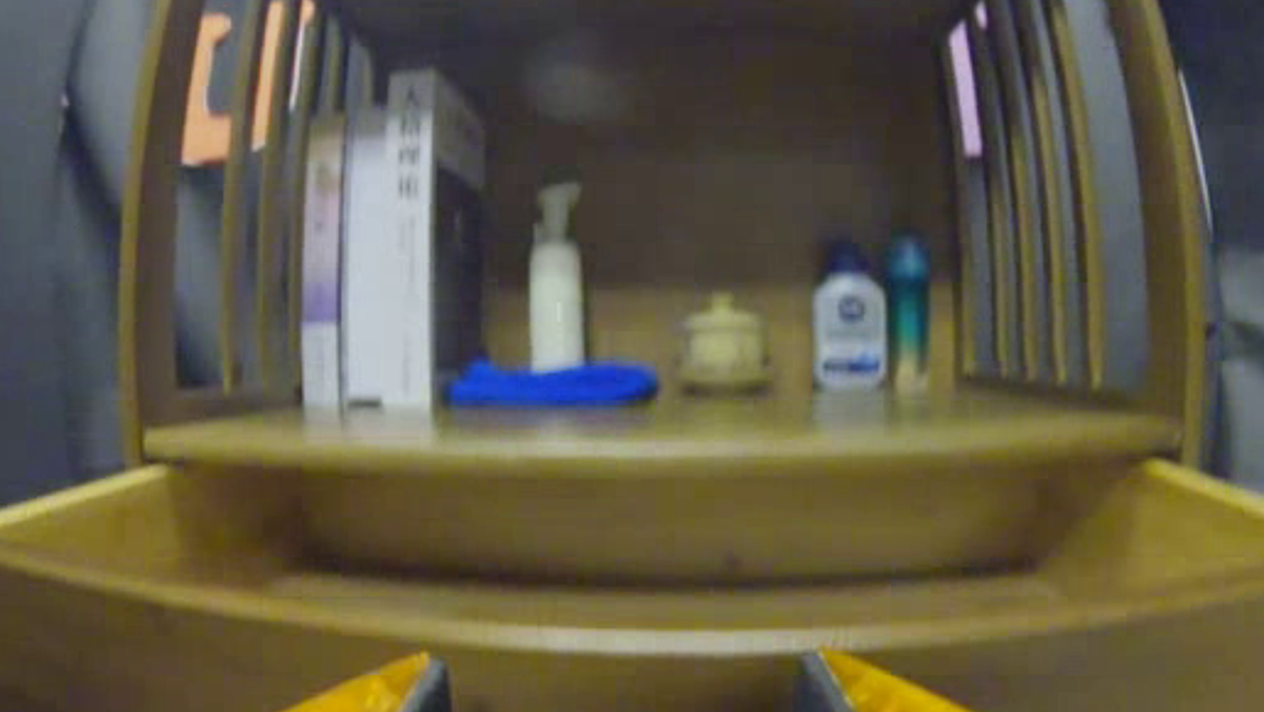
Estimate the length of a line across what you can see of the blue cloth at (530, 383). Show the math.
Real size ≈ 14.8 cm
Edge pixels: (450, 385), (658, 382)
Size in the image = √((658 − 450)² + (385 − 382)²) = 208 px
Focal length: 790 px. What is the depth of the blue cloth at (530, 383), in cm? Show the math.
Depth = focal length × real size / size in the image = 790 × 14.8 / 208 = 56.2 cm
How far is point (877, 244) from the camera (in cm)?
68.4
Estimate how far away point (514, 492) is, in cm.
43.0
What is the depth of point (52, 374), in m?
1.03
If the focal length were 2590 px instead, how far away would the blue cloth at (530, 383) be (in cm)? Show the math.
Depth = focal length × real size / size in the image = 2590 × 14.8 / 208 = 184.3 cm
